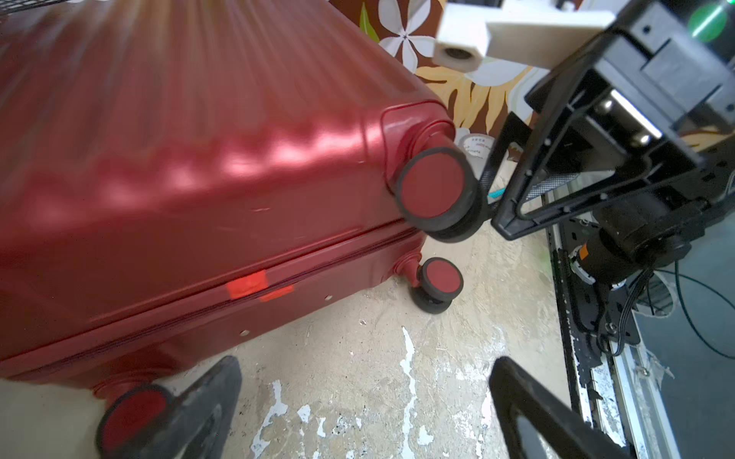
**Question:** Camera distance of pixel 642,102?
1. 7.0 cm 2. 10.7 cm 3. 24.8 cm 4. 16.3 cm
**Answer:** 2

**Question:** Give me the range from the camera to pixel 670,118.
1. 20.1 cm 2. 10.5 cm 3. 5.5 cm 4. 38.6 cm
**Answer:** 2

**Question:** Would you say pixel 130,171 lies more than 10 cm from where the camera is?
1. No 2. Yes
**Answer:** 2

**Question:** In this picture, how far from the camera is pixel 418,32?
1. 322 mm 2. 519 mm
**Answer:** 2

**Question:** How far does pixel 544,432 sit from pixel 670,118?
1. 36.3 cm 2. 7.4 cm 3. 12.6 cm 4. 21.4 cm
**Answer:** 3

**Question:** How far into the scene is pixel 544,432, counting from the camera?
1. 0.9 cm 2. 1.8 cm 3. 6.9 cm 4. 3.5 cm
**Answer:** 3

